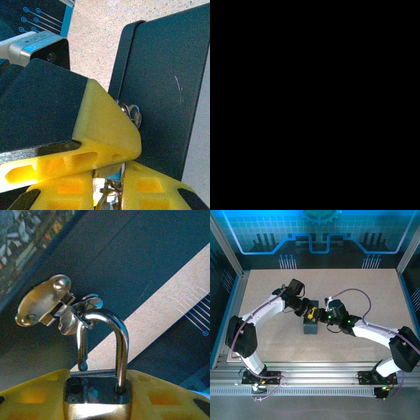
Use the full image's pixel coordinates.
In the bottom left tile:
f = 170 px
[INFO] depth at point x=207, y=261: 16.9in.
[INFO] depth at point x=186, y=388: 24.9in.
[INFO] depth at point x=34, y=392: 2.7in.
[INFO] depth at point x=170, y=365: 26.4in.
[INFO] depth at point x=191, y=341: 25.8in.
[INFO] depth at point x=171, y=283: 16.1in.
